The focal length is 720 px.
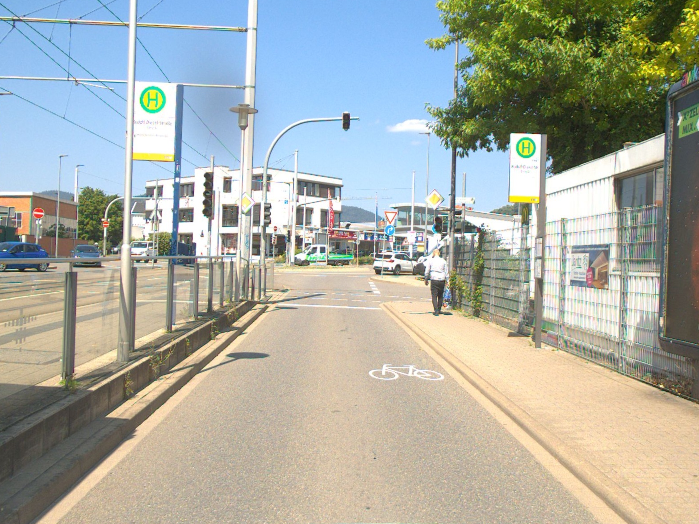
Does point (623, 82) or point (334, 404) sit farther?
point (623, 82)

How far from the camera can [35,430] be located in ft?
15.8

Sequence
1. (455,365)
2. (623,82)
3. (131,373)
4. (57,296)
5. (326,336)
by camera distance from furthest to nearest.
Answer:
(57,296) > (623,82) > (326,336) > (455,365) > (131,373)

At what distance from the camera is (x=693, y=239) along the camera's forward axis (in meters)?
7.56

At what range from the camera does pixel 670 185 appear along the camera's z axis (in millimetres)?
8047

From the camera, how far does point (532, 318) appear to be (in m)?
13.8

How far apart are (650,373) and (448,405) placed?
3.01 meters

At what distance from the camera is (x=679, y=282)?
7830 millimetres

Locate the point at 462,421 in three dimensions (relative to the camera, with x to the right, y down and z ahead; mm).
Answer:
(1057, 1419, 6731)

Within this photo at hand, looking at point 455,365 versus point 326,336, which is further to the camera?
point 326,336

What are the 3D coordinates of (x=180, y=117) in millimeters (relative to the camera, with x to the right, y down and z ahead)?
(-2643, -2161, 11269)

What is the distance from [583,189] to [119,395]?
8841mm

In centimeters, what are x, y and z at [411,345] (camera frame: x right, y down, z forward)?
(109, 140, 1273)

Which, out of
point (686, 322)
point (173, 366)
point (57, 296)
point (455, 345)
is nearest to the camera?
point (686, 322)

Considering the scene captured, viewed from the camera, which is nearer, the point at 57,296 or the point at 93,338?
the point at 93,338

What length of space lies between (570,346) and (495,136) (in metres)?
6.80

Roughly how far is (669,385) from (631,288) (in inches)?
102

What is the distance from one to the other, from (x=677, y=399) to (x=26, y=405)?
6181mm

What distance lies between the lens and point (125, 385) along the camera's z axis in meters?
7.00

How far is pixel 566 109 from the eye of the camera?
56.1ft

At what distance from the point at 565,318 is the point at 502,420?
5.49 meters

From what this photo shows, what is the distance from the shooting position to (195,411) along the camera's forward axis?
7093 mm

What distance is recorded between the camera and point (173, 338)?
9.57 m
